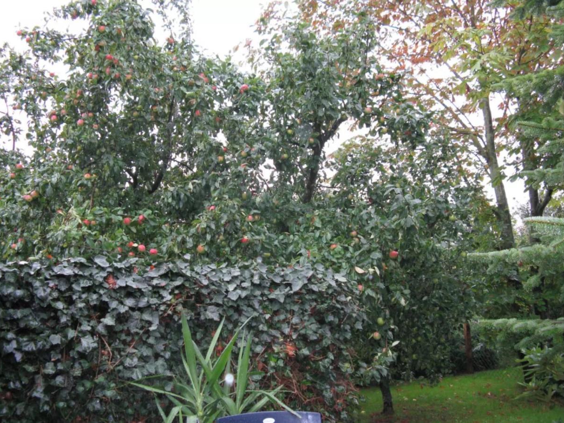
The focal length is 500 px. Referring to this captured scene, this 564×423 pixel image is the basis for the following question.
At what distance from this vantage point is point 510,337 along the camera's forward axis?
14.3ft

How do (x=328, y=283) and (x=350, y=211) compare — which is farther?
(x=350, y=211)

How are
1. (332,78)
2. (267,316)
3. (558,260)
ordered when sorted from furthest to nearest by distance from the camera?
(332,78) → (267,316) → (558,260)

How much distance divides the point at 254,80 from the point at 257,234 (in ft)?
6.06

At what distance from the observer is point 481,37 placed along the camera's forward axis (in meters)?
7.79

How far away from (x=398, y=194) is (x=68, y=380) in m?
3.16

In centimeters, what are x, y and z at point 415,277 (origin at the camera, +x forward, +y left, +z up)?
(625, -167, -82)

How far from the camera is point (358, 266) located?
4.43 meters

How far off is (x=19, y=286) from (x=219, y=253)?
6.21ft

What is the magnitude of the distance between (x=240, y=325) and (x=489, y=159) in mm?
6309

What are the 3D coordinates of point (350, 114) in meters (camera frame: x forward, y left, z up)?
(5.81, -0.79, 1.13)

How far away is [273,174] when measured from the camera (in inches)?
225

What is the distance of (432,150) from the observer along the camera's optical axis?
20.2 ft

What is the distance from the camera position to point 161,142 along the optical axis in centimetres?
603

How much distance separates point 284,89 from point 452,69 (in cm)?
433

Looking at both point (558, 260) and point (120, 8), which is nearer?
point (558, 260)

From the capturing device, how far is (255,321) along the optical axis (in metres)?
3.62

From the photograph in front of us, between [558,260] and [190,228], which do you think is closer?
[558,260]

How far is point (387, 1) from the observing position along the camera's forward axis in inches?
348

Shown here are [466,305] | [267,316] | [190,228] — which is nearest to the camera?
[267,316]

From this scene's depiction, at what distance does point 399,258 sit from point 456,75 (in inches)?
212

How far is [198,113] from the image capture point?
16.5 feet

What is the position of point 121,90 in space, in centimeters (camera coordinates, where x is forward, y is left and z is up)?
(521, 167, 126)
